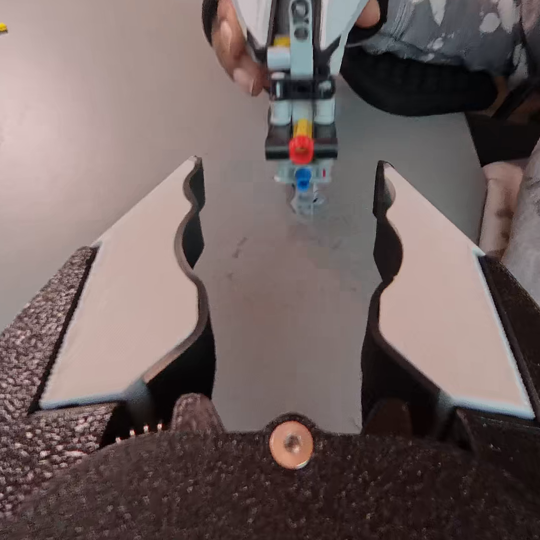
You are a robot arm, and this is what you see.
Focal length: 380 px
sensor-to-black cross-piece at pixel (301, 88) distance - 4.7 inches.
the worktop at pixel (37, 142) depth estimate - 8.9 inches.
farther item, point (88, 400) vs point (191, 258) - Point (191, 258).
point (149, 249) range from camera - 3.7 inches.
